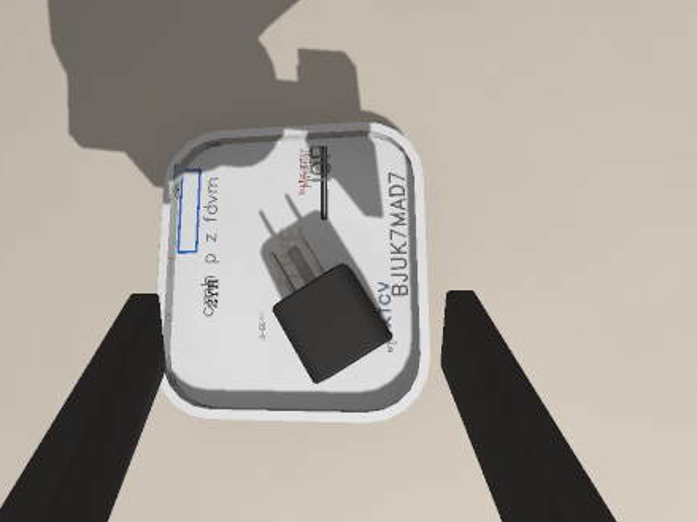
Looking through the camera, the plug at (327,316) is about 19.8 cm away.
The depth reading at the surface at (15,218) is 25.5 cm.
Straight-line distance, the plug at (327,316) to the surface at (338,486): 7.0 cm.
